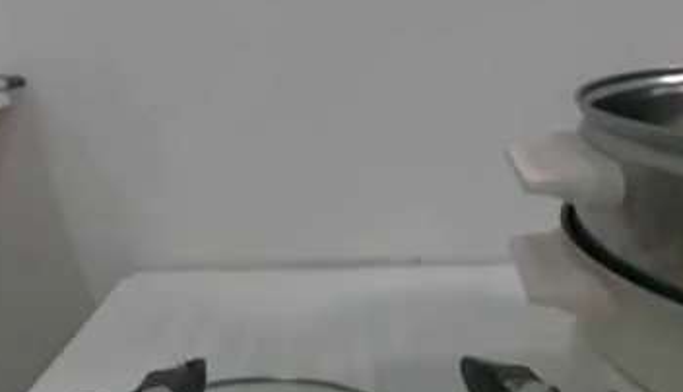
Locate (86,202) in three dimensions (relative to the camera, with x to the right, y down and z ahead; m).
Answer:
(-0.287, 0.008, 0.700)

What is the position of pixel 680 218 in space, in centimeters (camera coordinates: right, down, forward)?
(14.1, 1.0, 27.6)

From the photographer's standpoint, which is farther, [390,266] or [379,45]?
[390,266]

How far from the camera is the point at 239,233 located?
2.307ft

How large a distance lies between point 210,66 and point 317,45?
111 millimetres

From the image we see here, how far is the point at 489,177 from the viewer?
67.3cm

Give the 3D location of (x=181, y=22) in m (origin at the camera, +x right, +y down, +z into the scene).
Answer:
(-0.161, -0.173, 0.640)

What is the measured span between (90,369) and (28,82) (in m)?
0.326

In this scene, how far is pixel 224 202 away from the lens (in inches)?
27.30

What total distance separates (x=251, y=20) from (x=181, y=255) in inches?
10.56

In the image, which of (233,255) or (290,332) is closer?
(290,332)

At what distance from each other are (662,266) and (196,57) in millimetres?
493

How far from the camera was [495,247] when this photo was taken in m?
0.694

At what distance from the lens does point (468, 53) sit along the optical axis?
63.8 cm

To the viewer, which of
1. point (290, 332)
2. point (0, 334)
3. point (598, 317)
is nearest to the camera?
point (598, 317)

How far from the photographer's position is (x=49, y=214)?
0.706m

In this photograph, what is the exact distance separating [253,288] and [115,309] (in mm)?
141

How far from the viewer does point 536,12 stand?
0.625 m

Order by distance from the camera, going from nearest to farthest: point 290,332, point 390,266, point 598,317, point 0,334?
point 598,317 < point 290,332 < point 390,266 < point 0,334

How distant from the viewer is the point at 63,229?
2.332 ft

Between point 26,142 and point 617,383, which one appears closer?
point 617,383

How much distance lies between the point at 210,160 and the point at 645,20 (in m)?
0.445

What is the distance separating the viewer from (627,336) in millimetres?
312
